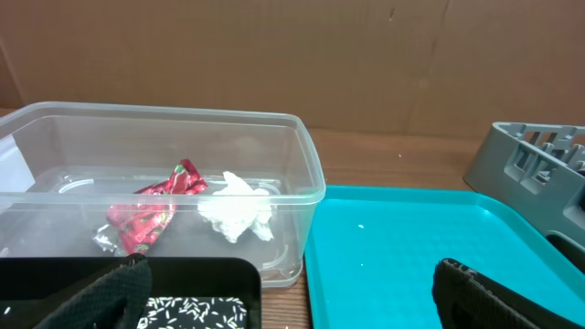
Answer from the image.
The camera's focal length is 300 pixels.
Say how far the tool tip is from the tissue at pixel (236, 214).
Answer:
About 5.7in
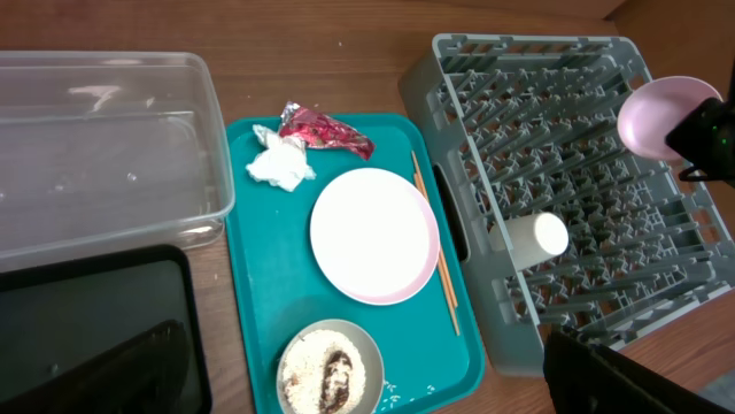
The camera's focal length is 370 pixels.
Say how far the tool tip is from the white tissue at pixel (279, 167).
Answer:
About 15.8in
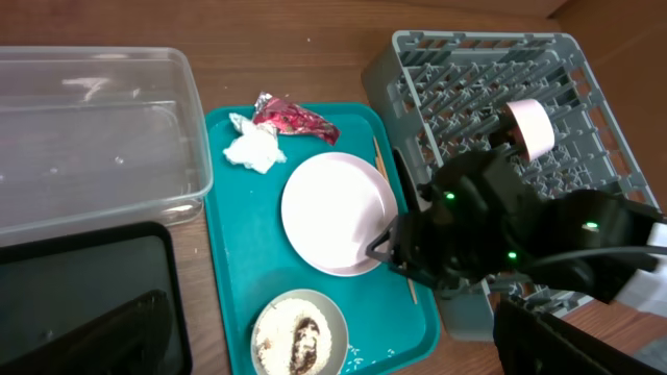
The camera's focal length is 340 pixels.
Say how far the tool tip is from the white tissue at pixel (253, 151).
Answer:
About 15.8in
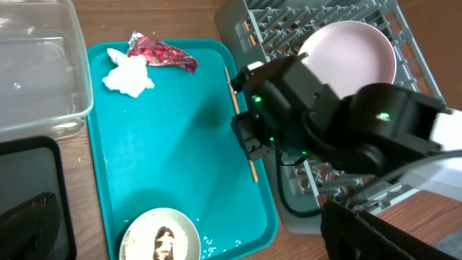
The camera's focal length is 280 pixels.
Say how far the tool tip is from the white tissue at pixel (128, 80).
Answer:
About 15.7in
